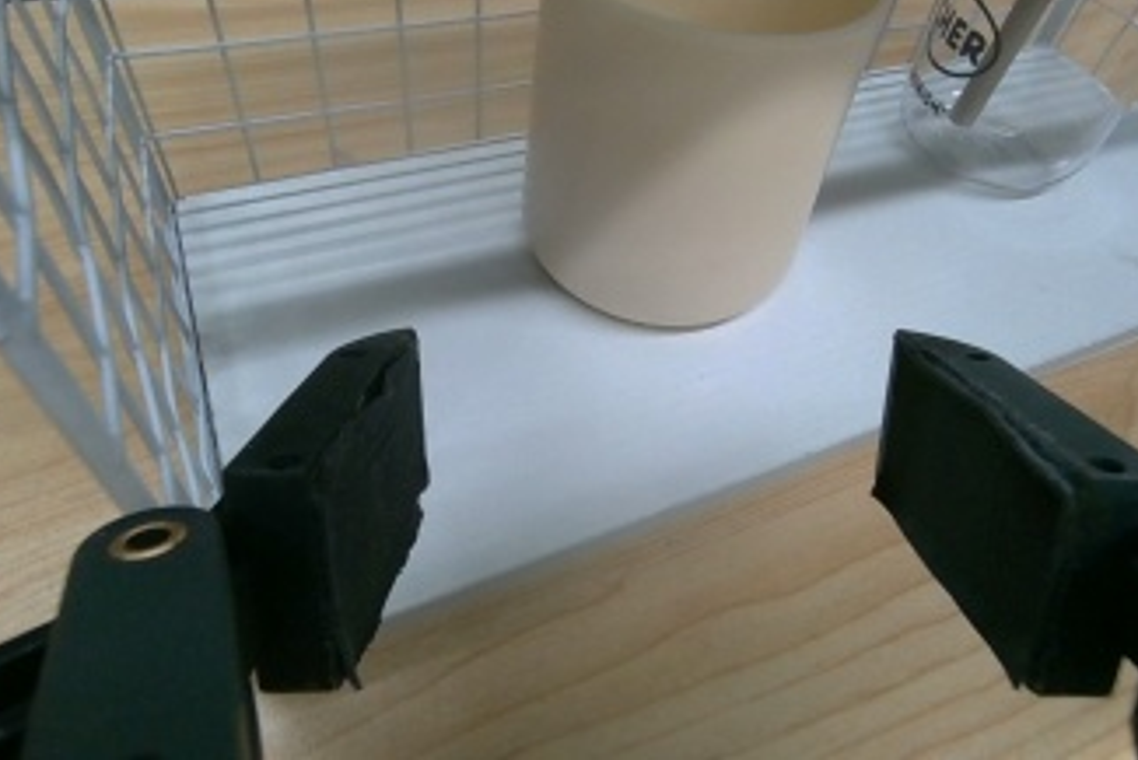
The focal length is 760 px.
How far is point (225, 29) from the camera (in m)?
0.33
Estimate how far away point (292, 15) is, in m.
0.34
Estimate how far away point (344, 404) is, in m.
0.08
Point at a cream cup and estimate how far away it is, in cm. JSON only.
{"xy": [695, 103], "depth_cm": 16.4}
